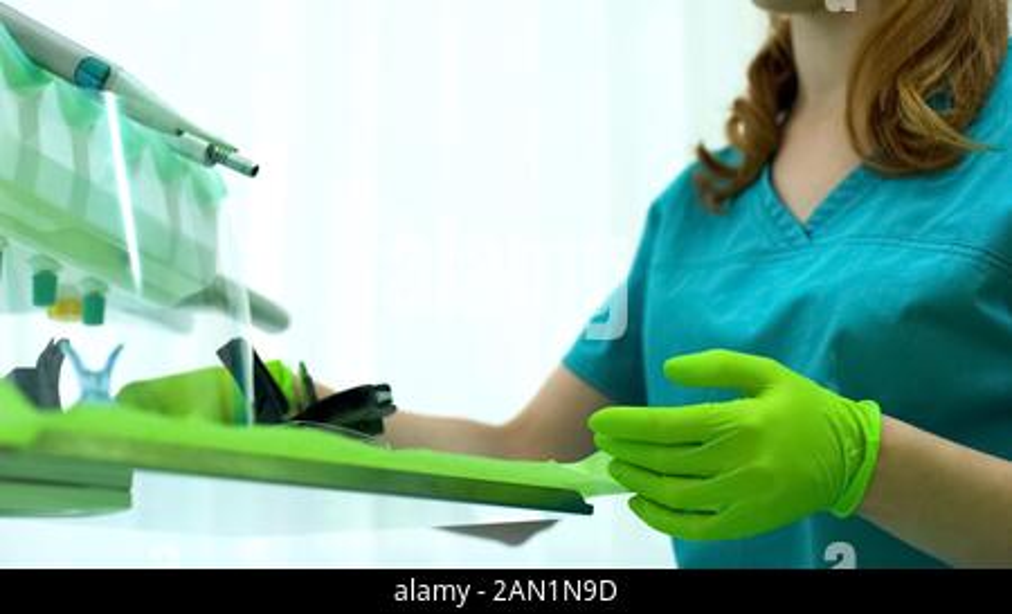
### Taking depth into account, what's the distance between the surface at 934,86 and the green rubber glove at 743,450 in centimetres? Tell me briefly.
47 cm

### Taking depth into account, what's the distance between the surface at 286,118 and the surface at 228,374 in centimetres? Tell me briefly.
28 cm

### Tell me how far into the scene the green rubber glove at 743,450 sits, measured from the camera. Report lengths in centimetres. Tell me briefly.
Its depth is about 116 cm.

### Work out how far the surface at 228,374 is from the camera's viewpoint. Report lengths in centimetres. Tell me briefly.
119 cm from the camera.

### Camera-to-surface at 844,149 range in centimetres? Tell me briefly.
About 155 cm.

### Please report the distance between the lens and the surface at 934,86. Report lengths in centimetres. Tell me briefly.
Around 147 cm.

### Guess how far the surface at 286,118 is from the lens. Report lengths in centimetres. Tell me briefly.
Looks like 138 cm.

